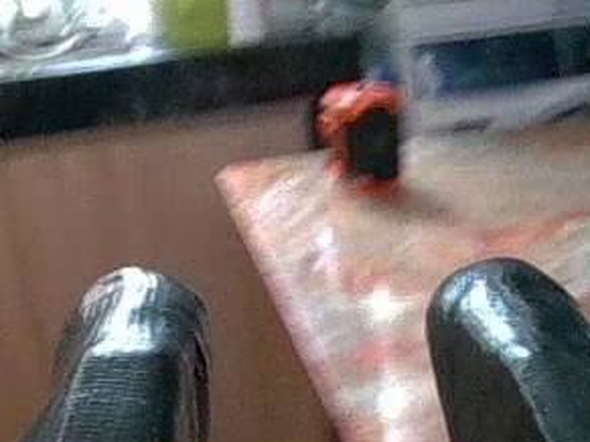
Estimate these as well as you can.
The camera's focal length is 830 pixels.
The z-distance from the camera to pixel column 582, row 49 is 46.5in.
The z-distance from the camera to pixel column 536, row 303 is 3.7in.
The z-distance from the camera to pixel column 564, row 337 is 3.4in.
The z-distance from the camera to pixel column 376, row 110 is 31.4in.
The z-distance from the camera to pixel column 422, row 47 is 46.7in.
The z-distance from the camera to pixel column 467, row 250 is 24.5in.
